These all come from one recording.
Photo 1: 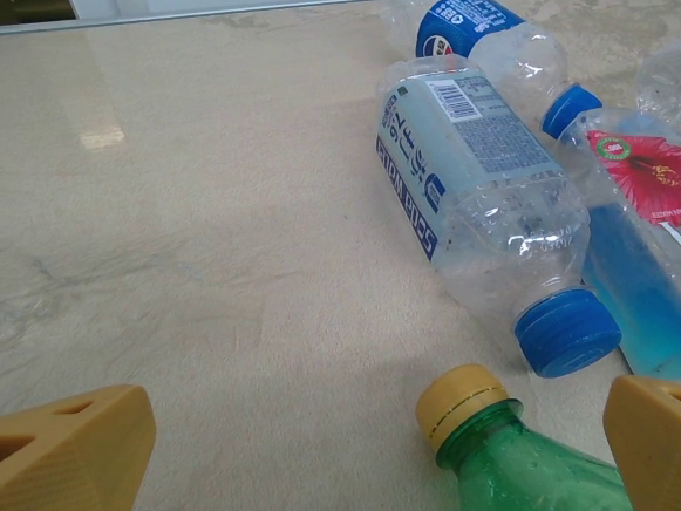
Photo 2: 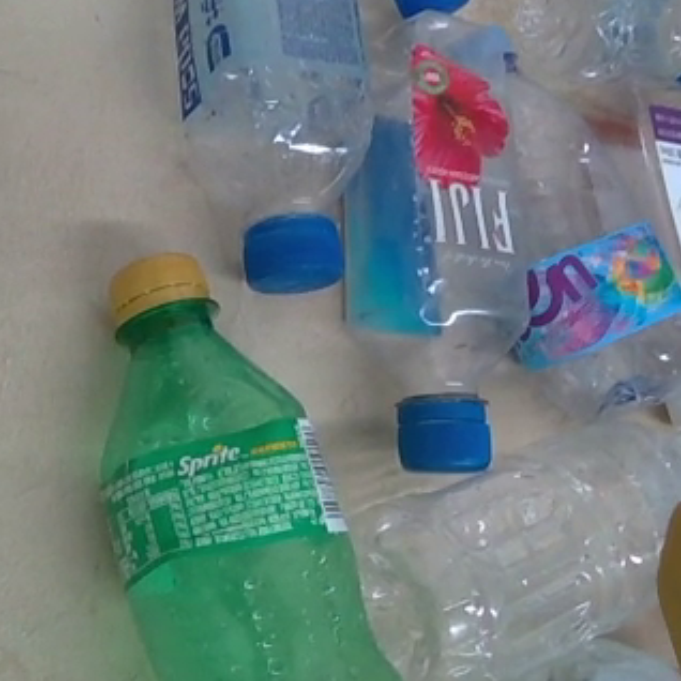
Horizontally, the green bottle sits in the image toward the left.
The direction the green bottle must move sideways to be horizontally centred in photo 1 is left.
